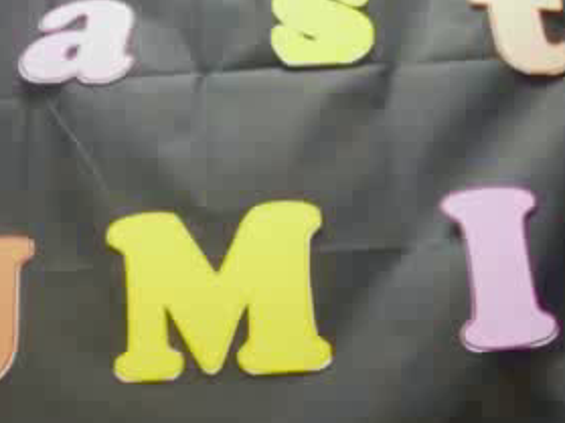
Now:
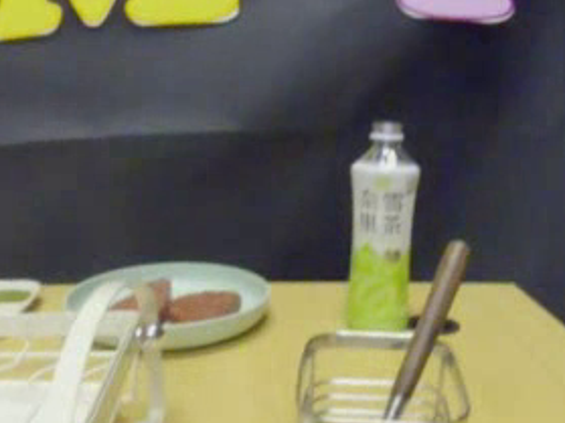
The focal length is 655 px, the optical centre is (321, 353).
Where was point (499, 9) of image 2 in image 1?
[546, 331]
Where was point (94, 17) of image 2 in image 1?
[211, 365]
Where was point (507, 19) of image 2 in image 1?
[554, 338]
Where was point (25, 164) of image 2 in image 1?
out of view
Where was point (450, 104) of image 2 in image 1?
out of view
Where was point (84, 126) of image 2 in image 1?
out of view
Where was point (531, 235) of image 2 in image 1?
out of view
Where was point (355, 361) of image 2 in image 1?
out of view
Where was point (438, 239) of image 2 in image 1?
out of view
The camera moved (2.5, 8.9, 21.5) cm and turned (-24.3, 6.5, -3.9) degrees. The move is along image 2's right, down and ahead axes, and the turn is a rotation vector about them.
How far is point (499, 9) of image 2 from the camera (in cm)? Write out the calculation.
Same point in image 1: (546, 331)
Lens distortion: too large to triangulate
Depth by eye ≈ 74.6 cm
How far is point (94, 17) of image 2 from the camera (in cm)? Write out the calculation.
Same point in image 1: (211, 365)
Lens distortion: too large to triangulate
Depth by eye ≈ 71.2 cm
